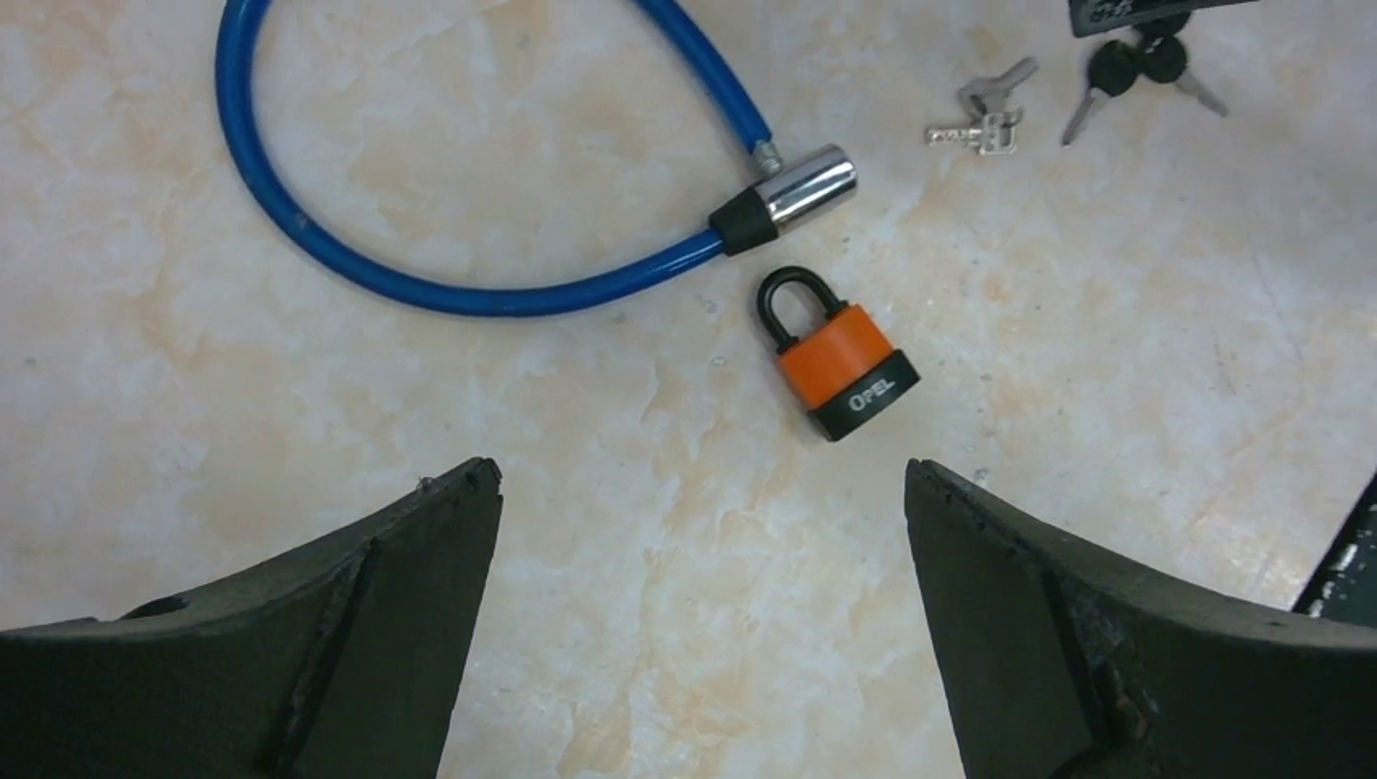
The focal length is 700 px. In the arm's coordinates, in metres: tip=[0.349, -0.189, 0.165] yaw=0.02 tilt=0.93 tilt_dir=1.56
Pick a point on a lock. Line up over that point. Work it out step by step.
Lock: at (848, 372)
Going straight down, the gripper lands at: (684, 456)
Error right in the picture: about 0.066 m
Error up in the picture: about 0.035 m
Picture right, in the arm's axes = (cos(yaw), sin(yaw)) = (cos(0.02), sin(0.02)) = (1.000, 0.020)
Picture up, in the arm's axes = (-sin(yaw), cos(yaw)) = (-0.020, 1.000)
Move = error right * picture right + error up * picture up = 0.066 * (1.000, 0.020) + 0.035 * (-0.020, 1.000) = (0.065, 0.036) m
Goal = tip + move = (0.349, -0.189) + (0.065, 0.036) = (0.414, -0.153) m
Distance to move = sqrt(0.065^2 + 0.036^2) = 0.074 m
Lined up before moving (within 0.02 m)? 0.074 >= 0.02, so no
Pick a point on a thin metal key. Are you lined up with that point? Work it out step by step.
Thin metal key: at (1116, 65)
Going straight down, the gripper lands at: (684, 456)
Error right in the picture: about 0.197 m
Error up in the picture: about 0.177 m
Picture right, in the arm's axes = (cos(yaw), sin(yaw)) = (cos(0.02), sin(0.02)) = (1.000, 0.020)
Picture up, in the arm's axes = (-sin(yaw), cos(yaw)) = (-0.020, 1.000)
Move = error right * picture right + error up * picture up = 0.197 * (1.000, 0.020) + 0.177 * (-0.020, 1.000) = (0.193, 0.181) m
Goal = tip + move = (0.349, -0.189) + (0.193, 0.181) = (0.542, -0.008) m
Distance to move = sqrt(0.193^2 + 0.181^2) = 0.265 m
Lined up (within 0.02 m)? 0.265 >= 0.02, so no
